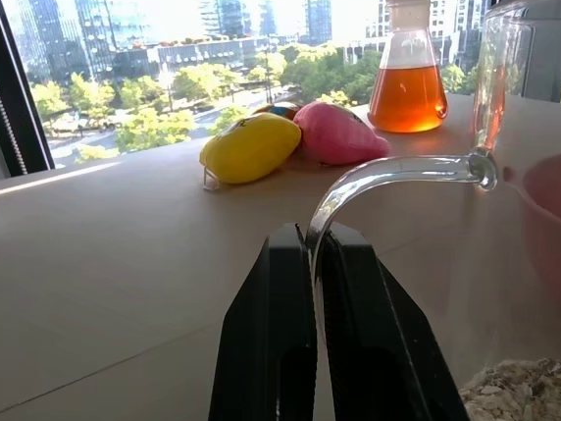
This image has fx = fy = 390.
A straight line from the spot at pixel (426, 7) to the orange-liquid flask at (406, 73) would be 7.6 cm long.
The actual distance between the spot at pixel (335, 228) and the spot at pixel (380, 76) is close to 46.1 cm.
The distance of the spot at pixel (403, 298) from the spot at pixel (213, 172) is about 30.8 cm.
